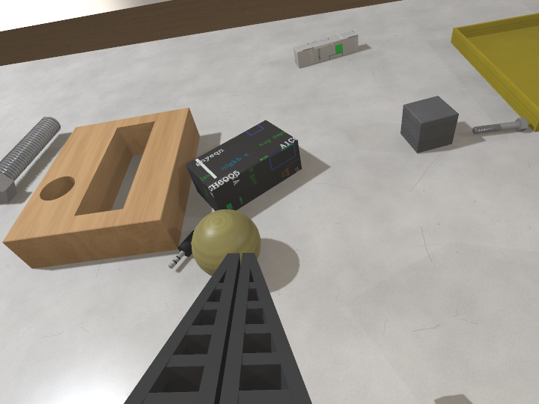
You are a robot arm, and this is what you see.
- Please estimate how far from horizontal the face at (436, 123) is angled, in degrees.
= 89
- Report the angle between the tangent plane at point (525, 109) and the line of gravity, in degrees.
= 0
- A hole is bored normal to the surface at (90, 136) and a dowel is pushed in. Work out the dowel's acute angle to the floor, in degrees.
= 90
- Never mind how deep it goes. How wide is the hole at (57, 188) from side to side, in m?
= 0.03
